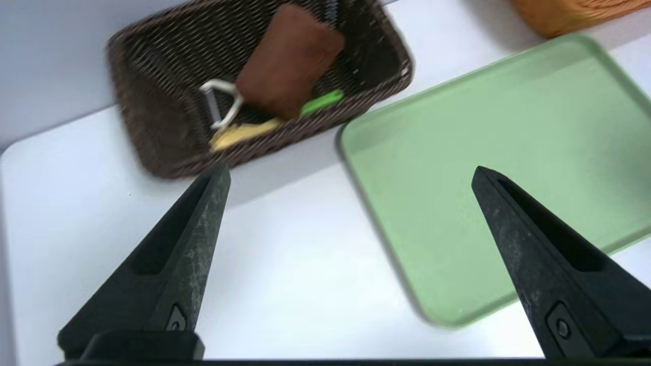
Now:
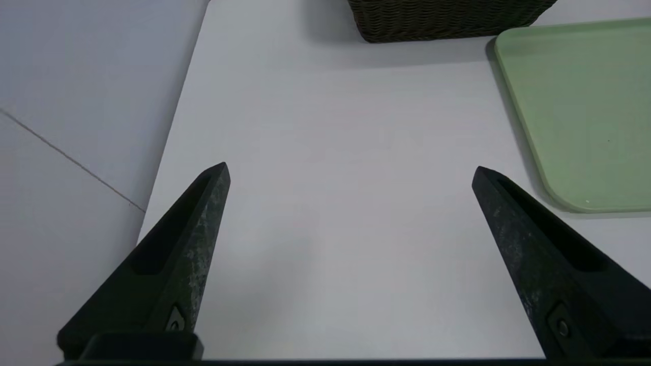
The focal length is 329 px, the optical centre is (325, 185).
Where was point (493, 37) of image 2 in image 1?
[339, 128]
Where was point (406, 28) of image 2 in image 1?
[247, 155]
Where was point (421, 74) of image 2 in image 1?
[280, 201]
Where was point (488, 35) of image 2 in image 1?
[334, 125]
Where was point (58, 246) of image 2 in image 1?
out of view
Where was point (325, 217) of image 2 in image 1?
out of view
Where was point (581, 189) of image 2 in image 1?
[450, 297]
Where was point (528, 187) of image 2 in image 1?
[407, 310]
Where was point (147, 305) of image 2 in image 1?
on the gripper
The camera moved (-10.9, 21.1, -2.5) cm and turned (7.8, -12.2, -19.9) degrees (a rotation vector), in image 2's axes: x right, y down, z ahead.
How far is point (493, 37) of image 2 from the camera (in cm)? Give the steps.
Same point in image 1: (339, 128)
Lens distortion: small
Corrected for the turn = (339, 128) rotated by (-7.8, 12.2, 19.9) degrees = (420, 192)
Shift in y = 192 - 37 = 155 px
Pixels from centre = 192 - 185 = 7 px
Depth = (focal length × move down - pixels from centre × move ahead) / shift = (329 × 21.1 - 7 × (-2.5)) / 155 = (6941.9 - (-17.5)) / 155 = 6959.4 / 155 = 44.9 cm
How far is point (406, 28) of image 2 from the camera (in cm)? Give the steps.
Same point in image 1: (247, 155)
Lens distortion: small
Corrected for the turn = (247, 155) rotated by (-7.8, 12.2, 19.9) degrees = (324, 187)
Shift in y = 187 - 28 = 159 px
Pixels from centre = 187 - 185 = 2 px
Depth = (focal length × move down - pixels from centre × move ahead) / shift = (329 × 21.1 - 2 × (-2.5)) / 159 = (6941.9 - (-5)) / 159 = 6946.9 / 159 = 43.7 cm
